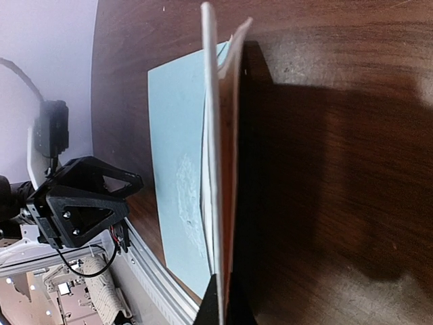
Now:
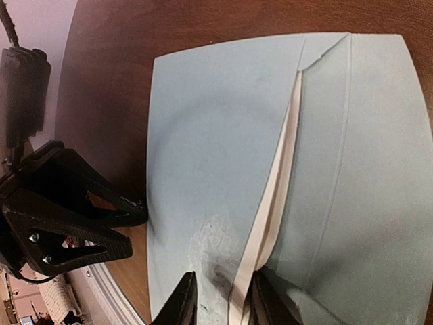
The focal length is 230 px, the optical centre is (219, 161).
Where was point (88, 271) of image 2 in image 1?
[132, 259]
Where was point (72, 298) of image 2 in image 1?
[122, 300]
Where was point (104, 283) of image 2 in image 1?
[146, 263]
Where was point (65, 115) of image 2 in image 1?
[100, 129]
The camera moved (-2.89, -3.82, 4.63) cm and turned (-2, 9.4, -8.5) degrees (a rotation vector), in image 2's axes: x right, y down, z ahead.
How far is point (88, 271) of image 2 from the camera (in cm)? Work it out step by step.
In image 1: (132, 259)
Lens distortion: too large to triangulate
Depth by eye ≈ 28.3 cm
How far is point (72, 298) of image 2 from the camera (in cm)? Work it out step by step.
In image 1: (122, 300)
Lens distortion: too large to triangulate
Depth by eye ≈ 46.9 cm
